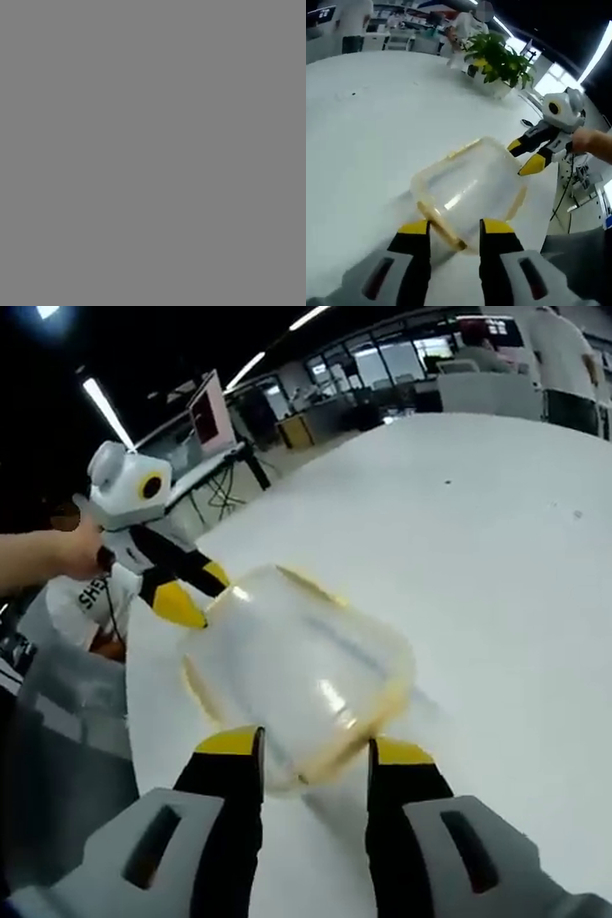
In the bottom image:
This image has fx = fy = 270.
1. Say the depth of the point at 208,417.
Somewhere near 62.4 centimeters.
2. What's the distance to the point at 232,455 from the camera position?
Close to 59.9 centimeters.
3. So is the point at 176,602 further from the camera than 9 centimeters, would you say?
yes
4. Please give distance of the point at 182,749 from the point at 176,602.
It's about 15.9 centimeters.
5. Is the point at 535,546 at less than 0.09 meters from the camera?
no
